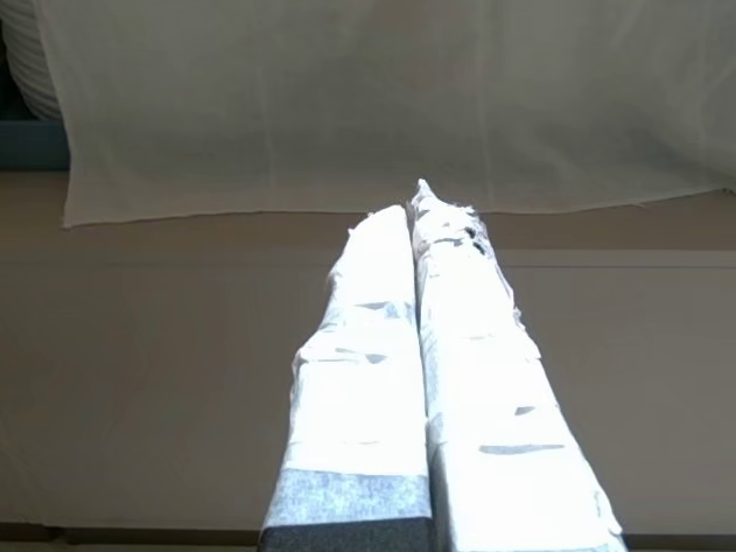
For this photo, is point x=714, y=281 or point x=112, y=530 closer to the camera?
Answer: point x=714, y=281
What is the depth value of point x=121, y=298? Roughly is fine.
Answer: about 50 centimeters
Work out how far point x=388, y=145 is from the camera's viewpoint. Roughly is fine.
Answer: about 50 centimeters
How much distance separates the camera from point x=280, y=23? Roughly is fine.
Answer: about 47 centimeters
